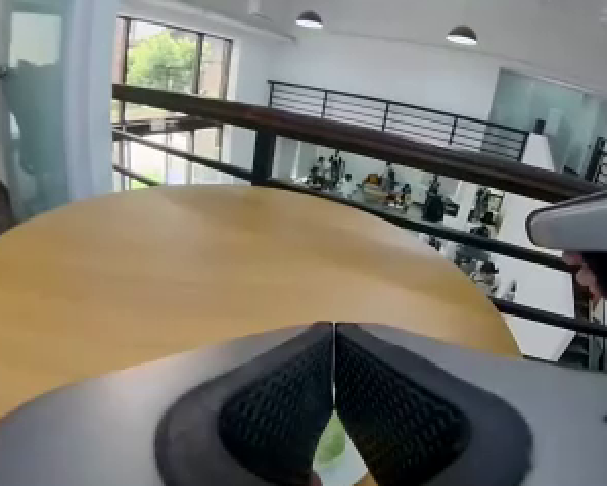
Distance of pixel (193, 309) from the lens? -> 0.47 m
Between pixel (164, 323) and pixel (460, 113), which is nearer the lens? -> pixel (164, 323)
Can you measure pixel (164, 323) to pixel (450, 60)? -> 6.59 m
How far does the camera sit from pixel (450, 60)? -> 4.93 m
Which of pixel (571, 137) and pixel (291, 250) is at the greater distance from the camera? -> pixel (571, 137)
